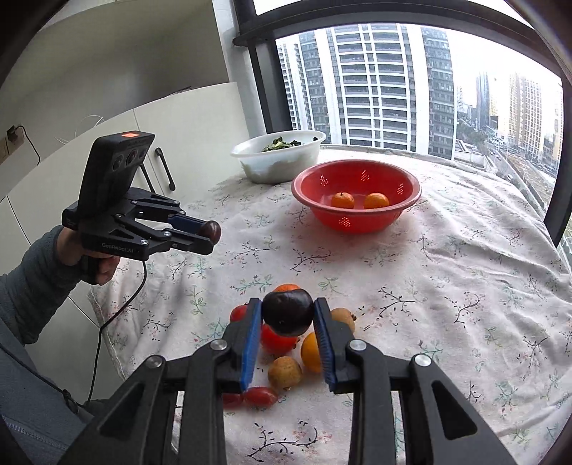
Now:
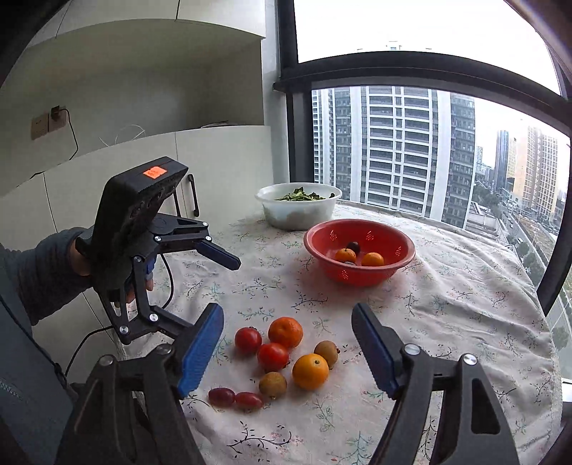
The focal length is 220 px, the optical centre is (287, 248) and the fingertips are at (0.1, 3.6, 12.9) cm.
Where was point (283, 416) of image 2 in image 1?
[303, 409]
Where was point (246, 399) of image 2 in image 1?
[256, 396]
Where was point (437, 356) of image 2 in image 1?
[465, 307]
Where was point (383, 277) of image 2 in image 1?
[389, 219]
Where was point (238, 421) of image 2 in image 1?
[253, 423]
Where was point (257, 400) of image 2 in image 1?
[270, 395]
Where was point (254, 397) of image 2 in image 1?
[265, 392]
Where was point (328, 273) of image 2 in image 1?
[325, 223]
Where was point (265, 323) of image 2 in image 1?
[263, 294]
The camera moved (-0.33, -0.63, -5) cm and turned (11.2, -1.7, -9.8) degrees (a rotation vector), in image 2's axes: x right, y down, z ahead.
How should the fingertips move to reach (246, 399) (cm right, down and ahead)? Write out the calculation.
Same point in image 1: (256, 396)
Lens distortion: too large to triangulate
Estimated depth ≈ 16.6 cm
Right of the camera ≈ -3.8 cm
Down from the camera ≈ 14.0 cm
From the fingertips = (right, down, depth) − fingertips = (-3.8, 14.0, 16.6) − (0.1, 3.6, 12.9) = (-3.9, 10.4, 3.7) cm
Between the fingers? no
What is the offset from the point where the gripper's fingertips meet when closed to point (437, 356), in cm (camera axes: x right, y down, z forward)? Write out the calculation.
Same point in image 1: (465, 307)
Lens distortion: too large to triangulate
Estimated depth ≈ 19.5 cm
Right of the camera ≈ 18.0 cm
Down from the camera ≈ 13.0 cm
From the fingertips = (right, down, depth) − fingertips = (18.0, 13.0, 19.5) − (0.1, 3.6, 12.9) = (17.9, 9.4, 6.6) cm
Between the fingers? no
